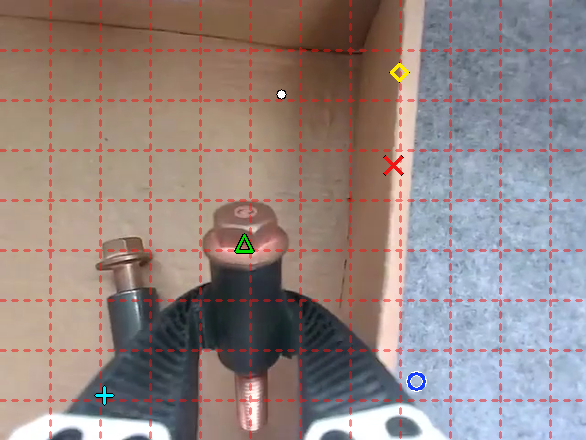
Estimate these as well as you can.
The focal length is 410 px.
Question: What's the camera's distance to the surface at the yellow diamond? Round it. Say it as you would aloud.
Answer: Eleven centimetres

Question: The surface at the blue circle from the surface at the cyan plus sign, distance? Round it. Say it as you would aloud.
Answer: Twelve centimetres

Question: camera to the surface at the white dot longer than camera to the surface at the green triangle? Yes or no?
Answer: Yes

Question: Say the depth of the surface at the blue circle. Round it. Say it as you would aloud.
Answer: Sixteen centimetres

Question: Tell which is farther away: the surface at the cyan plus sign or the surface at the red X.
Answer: The surface at the red X

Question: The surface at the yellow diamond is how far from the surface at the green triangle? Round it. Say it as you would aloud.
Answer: Six centimetres

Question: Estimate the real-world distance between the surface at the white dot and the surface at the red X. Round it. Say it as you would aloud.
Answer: Nine centimetres

